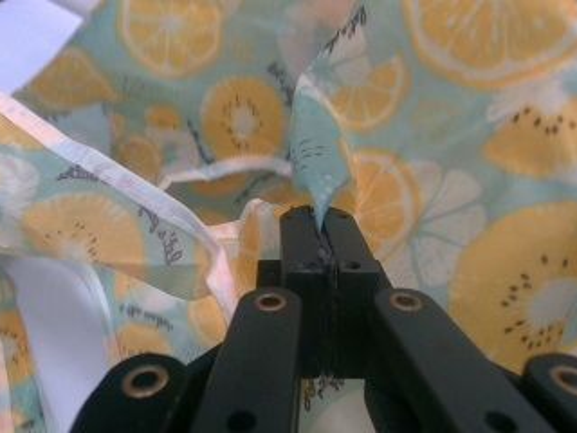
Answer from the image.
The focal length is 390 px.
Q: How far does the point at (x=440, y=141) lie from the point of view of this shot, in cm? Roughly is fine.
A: 13 centimetres
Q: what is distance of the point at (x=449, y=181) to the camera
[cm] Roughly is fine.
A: 12 centimetres
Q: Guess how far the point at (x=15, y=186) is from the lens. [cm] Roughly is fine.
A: 14 centimetres
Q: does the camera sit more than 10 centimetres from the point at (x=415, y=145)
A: yes
